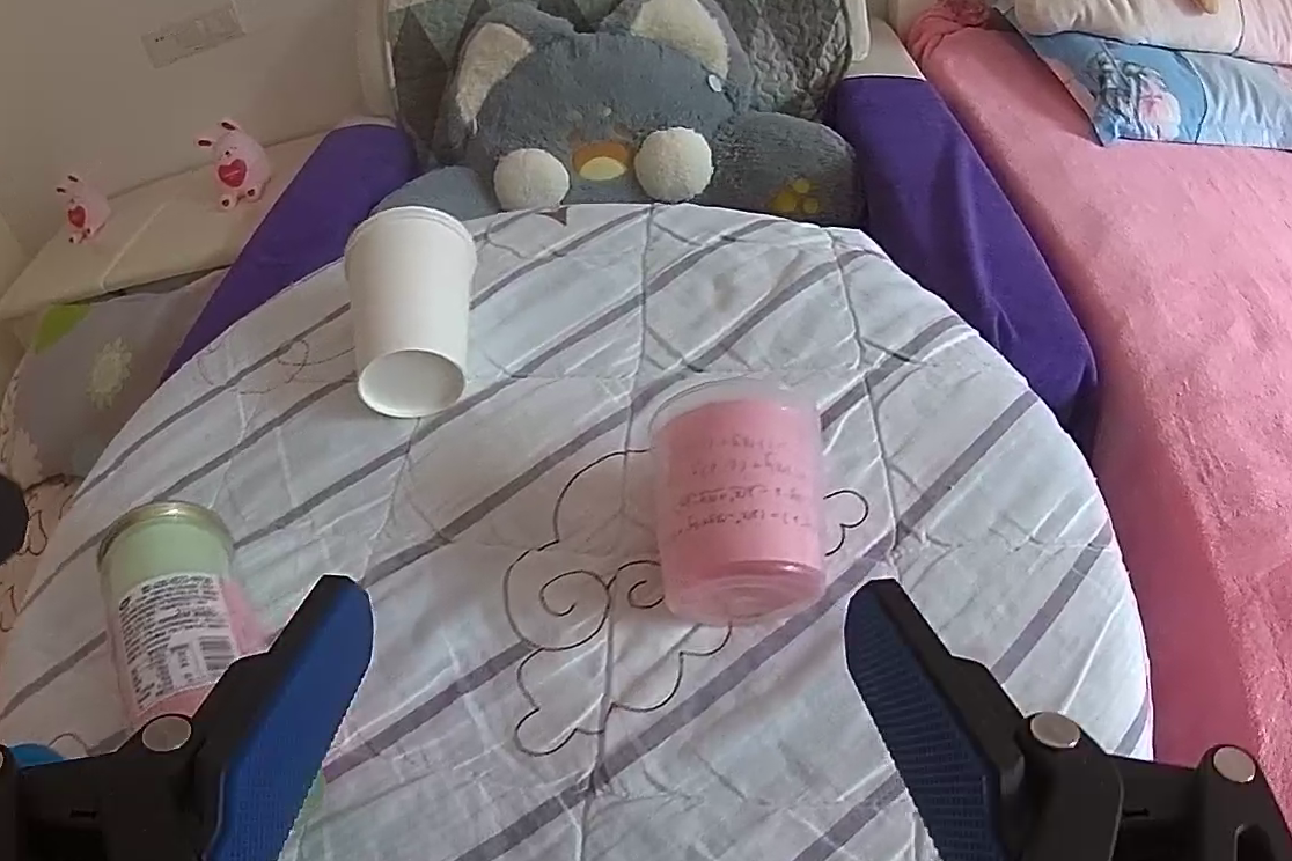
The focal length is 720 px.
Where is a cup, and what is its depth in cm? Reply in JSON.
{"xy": [408, 328], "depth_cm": 32.3}
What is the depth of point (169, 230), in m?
1.163
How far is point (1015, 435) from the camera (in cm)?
27.7
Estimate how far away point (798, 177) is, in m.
0.772
